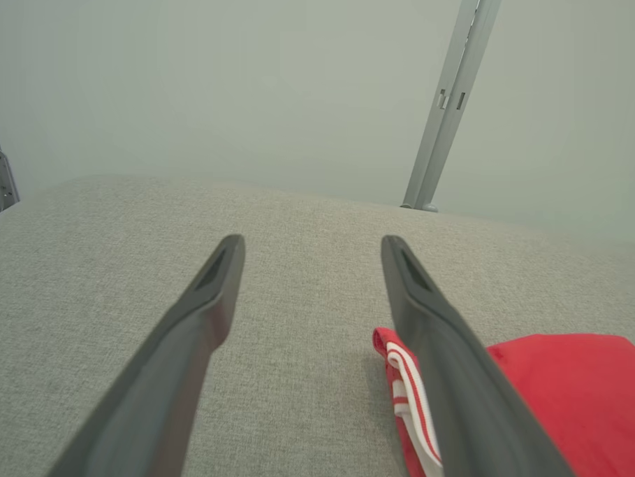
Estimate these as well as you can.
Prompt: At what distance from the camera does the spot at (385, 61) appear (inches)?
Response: Its depth is about 24.6 inches.

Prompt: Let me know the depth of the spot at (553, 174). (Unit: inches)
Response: That's 30.0 inches.

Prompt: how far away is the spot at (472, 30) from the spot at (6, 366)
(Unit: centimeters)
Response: Roughly 78.3 centimeters.

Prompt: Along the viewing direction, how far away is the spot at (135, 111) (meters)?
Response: Somewhere near 0.642 meters.

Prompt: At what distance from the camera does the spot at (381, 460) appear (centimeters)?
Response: The spot at (381, 460) sits about 18.9 centimeters away.

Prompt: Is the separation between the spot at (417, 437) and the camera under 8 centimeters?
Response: nope

